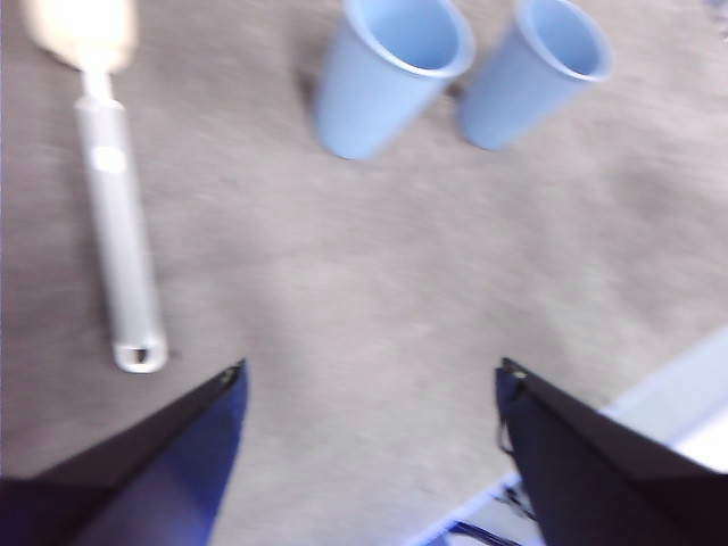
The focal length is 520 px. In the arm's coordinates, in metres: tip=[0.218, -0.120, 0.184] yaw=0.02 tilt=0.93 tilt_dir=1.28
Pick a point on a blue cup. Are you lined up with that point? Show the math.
Blue cup: pixel (367, 85)
Spot straight below the gripper: (249, 476)
Error right in the image ~ 0.033 m
Error up in the image ~ 0.217 m
Image right, in the arm's axes = (cos(yaw), sin(yaw)) = (cos(0.02), sin(0.02)) = (1.000, 0.020)
Image up, in the arm's axes = (-sin(yaw), cos(yaw)) = (-0.020, 1.000)
Move = error right * image right + error up * image up = 0.033 * (1.000, 0.020) + 0.217 * (-0.020, 1.000) = (0.029, 0.218) m
Target = tip + move = (0.218, -0.120) + (0.029, 0.218) = (0.247, 0.098) m
Distance to move = sqrt(0.029**2 + 0.218**2) = 0.220 m
Lined up (within 0.02 m)? 0.220 >= 0.02, so no
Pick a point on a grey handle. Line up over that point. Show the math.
Grey handle: pixel (138, 332)
Spot straight below the gripper: (249, 476)
Error right in the image ~ -0.069 m
Error up in the image ~ 0.068 m
Image right, in the arm's axes = (cos(yaw), sin(yaw)) = (cos(0.02), sin(0.02)) = (1.000, 0.020)
Image up, in the arm's axes = (-sin(yaw), cos(yaw)) = (-0.020, 1.000)
Move = error right * image right + error up * image up = -0.069 * (1.000, 0.020) + 0.068 * (-0.020, 1.000) = (-0.070, 0.067) m
Target = tip + move = (0.218, -0.120) + (-0.070, 0.067) = (0.148, -0.053) m
Distance to move = sqrt((-0.070)**2 + 0.067**2) = 0.097 m
Lined up already (within 0.02 m)? 0.097 >= 0.02, so no
